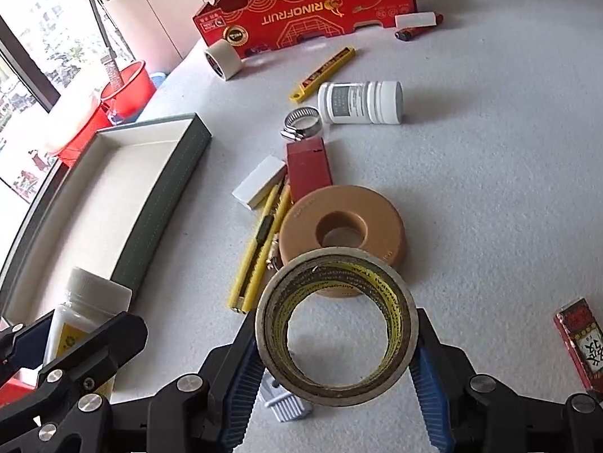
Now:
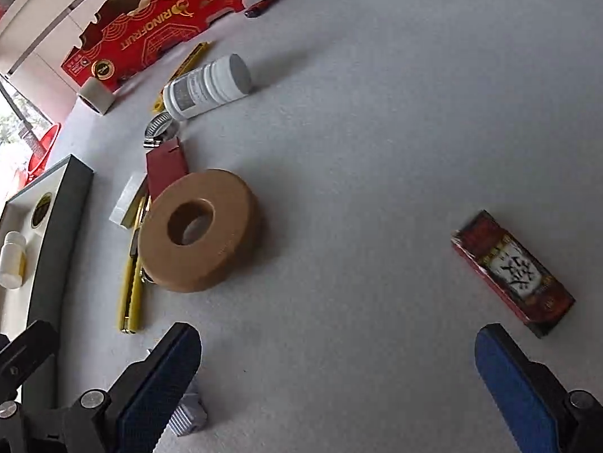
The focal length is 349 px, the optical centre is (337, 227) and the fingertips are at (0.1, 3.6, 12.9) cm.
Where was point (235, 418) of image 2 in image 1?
[339, 415]
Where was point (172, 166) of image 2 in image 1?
[317, 167]
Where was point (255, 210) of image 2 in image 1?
[404, 242]
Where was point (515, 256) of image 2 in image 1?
[596, 340]
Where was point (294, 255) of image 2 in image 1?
[428, 289]
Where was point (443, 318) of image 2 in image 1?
[533, 371]
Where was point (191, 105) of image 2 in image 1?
[346, 114]
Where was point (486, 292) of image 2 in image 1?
[567, 360]
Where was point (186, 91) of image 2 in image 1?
[345, 100]
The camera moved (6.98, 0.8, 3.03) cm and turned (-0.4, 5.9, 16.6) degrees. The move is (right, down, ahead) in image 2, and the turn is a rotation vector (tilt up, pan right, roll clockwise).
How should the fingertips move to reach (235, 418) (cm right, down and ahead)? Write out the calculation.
In image 1: (339, 415)
Lens distortion: too large to triangulate
Depth ≈ 16.2 cm
Right of the camera ≈ -5.5 cm
Down from the camera ≈ 10.3 cm
From the fingertips = (right, down, depth) - fingertips = (-5.5, 10.3, 16.2) - (0.1, 3.6, 12.9) = (-5.6, 6.7, 3.3) cm
Would the fingertips close on that exact spot? no
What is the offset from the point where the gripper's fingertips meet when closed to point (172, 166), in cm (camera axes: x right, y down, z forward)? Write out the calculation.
In image 1: (317, 167)
Lens distortion: too large to triangulate
Depth ≈ 24.7 cm
Right of the camera ≈ -12.9 cm
Down from the camera ≈ -4.7 cm
From the fingertips = (right, down, depth) - fingertips = (-12.9, -4.7, 24.7) - (0.1, 3.6, 12.9) = (-13.0, -8.3, 11.8) cm
Would the fingertips close on that exact spot? no
